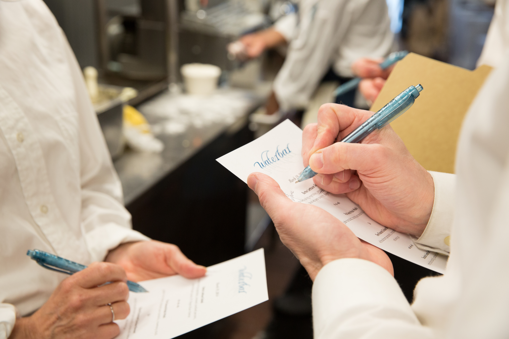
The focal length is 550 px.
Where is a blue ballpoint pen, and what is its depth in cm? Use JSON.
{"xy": [375, 121], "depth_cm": 51.1}
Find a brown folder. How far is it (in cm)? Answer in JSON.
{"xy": [432, 107], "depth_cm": 65.9}
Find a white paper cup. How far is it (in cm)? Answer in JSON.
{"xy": [200, 78], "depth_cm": 128.3}
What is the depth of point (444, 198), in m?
0.53
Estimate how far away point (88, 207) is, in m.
0.71
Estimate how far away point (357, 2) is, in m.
1.19
